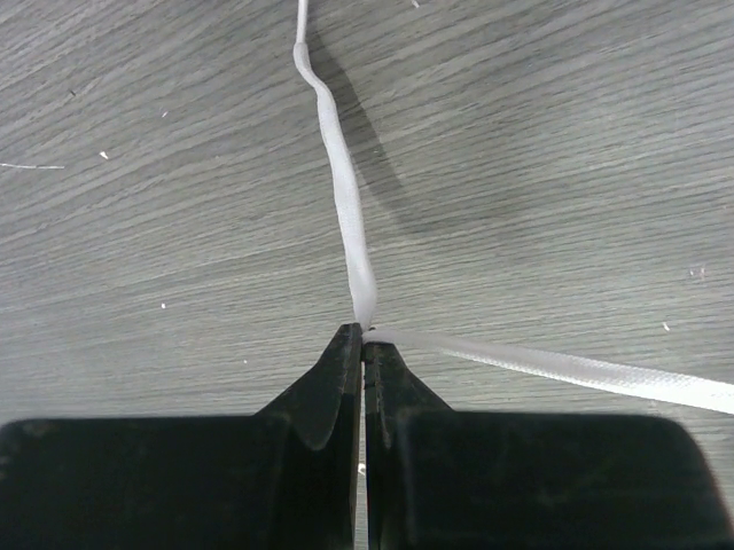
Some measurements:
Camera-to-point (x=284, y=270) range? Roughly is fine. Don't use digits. Twenty centimetres.
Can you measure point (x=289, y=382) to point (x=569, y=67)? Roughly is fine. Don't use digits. Seventeen centimetres.
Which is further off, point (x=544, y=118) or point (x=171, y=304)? Point (x=171, y=304).
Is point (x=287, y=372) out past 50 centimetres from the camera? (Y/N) N.
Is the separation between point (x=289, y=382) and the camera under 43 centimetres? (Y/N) Y.
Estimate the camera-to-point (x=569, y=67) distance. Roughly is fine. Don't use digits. Thirteen centimetres.
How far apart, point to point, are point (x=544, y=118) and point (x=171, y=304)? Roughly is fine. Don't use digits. Seventeen centimetres.
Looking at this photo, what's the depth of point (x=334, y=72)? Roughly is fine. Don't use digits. Fifteen centimetres.
